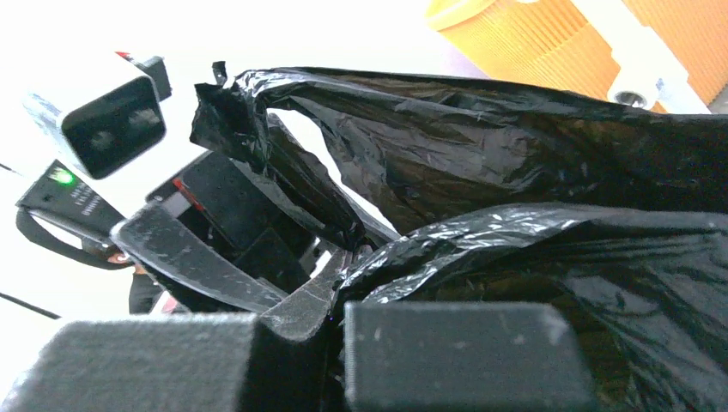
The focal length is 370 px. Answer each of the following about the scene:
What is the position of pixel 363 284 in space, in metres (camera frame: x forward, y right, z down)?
(0.097, -0.002, 0.021)

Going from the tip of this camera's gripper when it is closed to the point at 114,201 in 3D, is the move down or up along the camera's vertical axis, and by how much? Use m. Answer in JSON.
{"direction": "up", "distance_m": 0.021}

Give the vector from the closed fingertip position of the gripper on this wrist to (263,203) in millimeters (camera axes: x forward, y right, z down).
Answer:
(55, -53, -19)

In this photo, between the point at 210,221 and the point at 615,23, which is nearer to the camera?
the point at 210,221

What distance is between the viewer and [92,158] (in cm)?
16.2

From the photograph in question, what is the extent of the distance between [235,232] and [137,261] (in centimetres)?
4.9

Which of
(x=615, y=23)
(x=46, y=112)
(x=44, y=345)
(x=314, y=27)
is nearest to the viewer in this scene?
(x=44, y=345)

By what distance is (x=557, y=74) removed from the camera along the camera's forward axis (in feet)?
1.366

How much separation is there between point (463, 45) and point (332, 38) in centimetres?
24.5

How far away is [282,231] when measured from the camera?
0.213 m

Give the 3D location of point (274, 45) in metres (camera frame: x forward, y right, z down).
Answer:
(0.618, -0.161, -0.264)

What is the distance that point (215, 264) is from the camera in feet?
0.529

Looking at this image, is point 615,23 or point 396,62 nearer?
point 615,23

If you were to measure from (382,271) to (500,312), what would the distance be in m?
0.068

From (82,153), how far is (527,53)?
41.8 cm

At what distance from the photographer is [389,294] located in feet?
0.297

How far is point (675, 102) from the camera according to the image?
1.123ft

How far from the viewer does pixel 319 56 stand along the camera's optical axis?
632 millimetres

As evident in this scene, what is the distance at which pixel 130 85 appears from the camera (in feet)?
0.506

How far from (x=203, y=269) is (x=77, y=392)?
13.8 cm

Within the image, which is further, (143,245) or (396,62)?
(396,62)

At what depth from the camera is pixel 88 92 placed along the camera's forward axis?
5.69 inches

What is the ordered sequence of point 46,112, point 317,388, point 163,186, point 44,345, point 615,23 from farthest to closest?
point 615,23
point 163,186
point 46,112
point 317,388
point 44,345

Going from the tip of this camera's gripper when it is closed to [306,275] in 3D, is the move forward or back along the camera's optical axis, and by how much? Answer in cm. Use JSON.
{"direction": "forward", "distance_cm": 6.8}

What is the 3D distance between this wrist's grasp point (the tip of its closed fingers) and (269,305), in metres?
0.046

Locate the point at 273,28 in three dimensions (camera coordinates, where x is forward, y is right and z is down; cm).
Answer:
(60.7, -15.9, -28.8)

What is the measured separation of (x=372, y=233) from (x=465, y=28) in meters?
0.346
